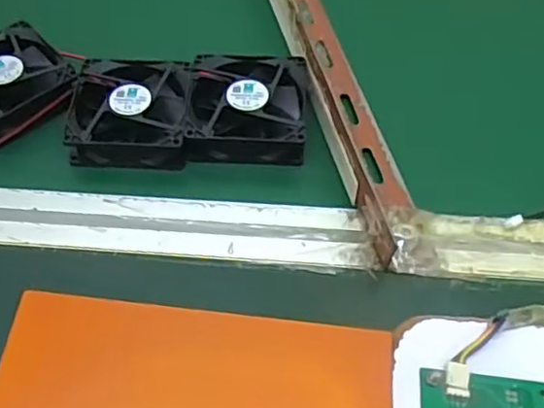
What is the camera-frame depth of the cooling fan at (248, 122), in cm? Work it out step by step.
Edge pixels: (186, 110), (305, 110)
Physical span across the line of sight ~ 8.2 cm
Span in the image = 305 - 186 = 119 px
Focal length ~ 630 px
Depth = focal length * physical span / span in the image = 630 * 8.2 / 119 = 43.4 cm
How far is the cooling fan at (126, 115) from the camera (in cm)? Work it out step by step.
Edge pixels: (66, 114), (186, 114)
Physical span across the line of sight ~ 8.4 cm
Span in the image = 186 - 66 = 120 px
Depth = focal length * physical span / span in the image = 630 * 8.4 / 120 = 44.1 cm
